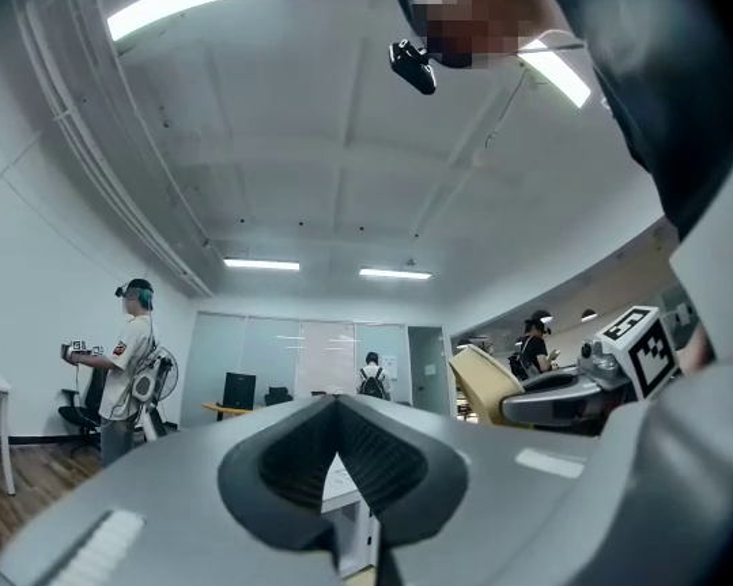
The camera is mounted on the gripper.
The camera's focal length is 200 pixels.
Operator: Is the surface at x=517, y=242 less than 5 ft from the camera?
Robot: no
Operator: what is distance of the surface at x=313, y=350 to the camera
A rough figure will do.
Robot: 13 ft
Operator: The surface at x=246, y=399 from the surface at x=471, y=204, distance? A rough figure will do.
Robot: 16 ft
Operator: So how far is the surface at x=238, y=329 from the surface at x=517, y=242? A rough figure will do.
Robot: 18 ft
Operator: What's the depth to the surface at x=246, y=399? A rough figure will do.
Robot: 8 ft
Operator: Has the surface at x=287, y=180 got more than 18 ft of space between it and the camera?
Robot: no
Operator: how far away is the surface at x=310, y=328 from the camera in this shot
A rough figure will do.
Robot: 13 ft
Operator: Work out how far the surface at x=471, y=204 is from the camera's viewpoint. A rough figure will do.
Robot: 11 ft
